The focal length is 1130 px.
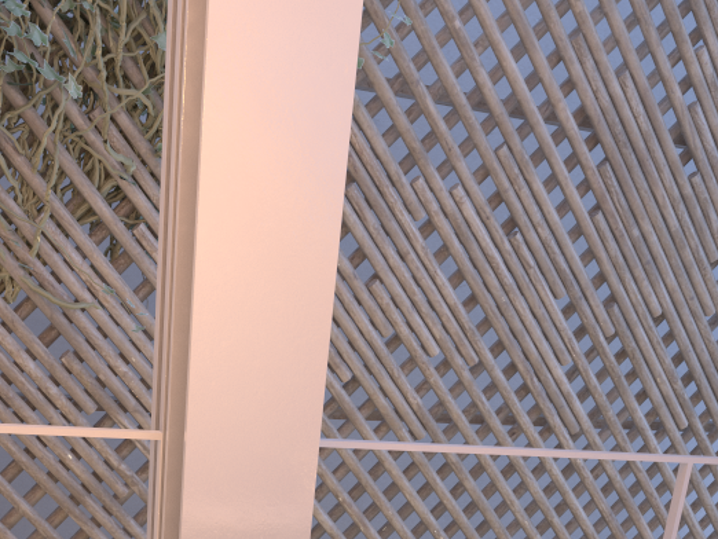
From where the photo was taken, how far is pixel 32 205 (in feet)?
8.88

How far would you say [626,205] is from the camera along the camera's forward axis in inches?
136

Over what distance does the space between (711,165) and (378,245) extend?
3.54ft

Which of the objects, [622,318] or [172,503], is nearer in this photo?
[172,503]

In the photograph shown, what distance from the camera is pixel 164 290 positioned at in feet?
4.37

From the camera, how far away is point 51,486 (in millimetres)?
2709

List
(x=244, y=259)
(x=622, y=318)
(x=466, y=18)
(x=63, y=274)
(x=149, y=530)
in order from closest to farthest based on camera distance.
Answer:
(x=244, y=259) → (x=149, y=530) → (x=63, y=274) → (x=466, y=18) → (x=622, y=318)

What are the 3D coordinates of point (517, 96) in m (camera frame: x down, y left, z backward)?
(-0.39, -0.39, -3.28)

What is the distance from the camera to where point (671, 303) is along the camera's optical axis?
3578 millimetres

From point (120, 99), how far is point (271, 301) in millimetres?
1676

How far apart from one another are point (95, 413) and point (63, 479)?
1.44m

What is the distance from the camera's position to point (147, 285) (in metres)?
2.87

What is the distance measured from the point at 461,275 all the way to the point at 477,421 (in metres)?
0.42

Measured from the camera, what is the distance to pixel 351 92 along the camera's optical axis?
1256mm

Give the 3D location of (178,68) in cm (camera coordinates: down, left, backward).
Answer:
(-18, 18, -129)

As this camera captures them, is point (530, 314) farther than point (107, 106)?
Yes

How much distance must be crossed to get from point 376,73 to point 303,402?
190cm

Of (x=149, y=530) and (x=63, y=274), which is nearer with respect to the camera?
(x=149, y=530)

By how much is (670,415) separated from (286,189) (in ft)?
8.68

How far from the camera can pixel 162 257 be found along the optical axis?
52.3 inches

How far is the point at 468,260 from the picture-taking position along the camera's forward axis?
10.6 ft

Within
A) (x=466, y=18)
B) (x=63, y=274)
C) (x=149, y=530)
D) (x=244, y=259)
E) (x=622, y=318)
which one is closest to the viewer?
(x=244, y=259)

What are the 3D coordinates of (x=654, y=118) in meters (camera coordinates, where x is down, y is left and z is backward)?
(-0.36, -0.78, -3.48)
